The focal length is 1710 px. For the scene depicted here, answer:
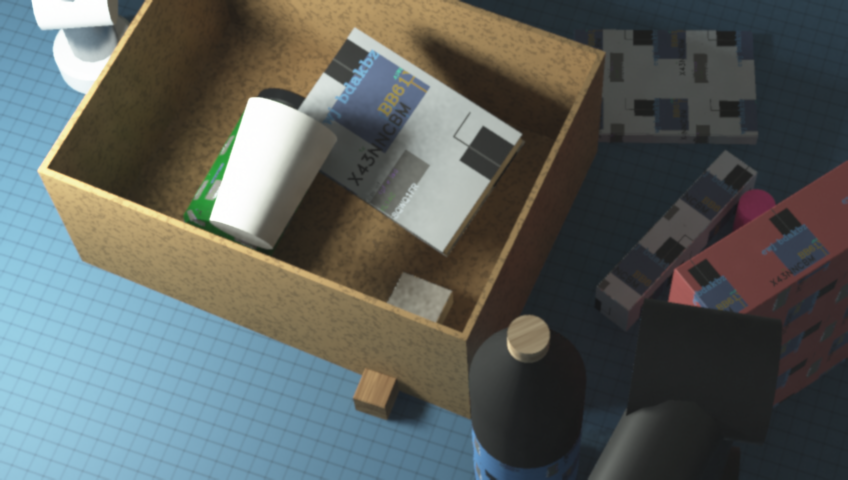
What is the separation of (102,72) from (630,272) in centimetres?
50.0

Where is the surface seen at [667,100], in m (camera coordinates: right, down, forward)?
(0.234, -0.134, 1.643)

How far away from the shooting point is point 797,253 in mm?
1262

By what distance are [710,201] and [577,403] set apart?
1.179ft

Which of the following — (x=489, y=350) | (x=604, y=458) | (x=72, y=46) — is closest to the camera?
(x=604, y=458)

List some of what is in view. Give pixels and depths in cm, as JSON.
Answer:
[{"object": "block", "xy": [376, 394], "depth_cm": 150.0}, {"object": "book", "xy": [408, 141], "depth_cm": 150.7}]

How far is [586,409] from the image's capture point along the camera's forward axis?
1517 mm

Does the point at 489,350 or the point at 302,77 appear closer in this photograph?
the point at 489,350

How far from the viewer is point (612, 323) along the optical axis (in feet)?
5.099

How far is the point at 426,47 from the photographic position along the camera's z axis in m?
1.601

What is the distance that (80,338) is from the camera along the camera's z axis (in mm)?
1572

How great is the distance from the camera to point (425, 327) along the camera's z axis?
1379 mm

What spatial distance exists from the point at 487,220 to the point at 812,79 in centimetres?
35.2

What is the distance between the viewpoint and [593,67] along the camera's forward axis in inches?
58.32

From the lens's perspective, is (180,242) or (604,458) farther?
(180,242)

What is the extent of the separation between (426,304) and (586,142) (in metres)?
0.209

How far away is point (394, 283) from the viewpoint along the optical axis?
158.0 cm

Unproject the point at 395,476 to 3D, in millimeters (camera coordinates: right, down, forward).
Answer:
(-25, 207, 1496)
